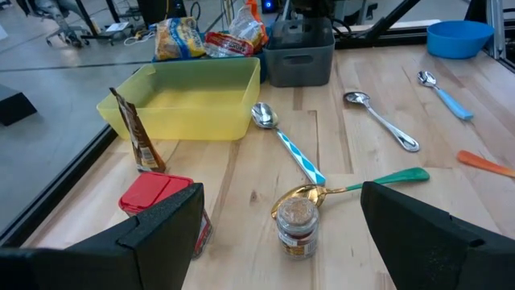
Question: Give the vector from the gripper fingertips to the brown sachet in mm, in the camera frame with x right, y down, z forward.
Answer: -163, 0, 250

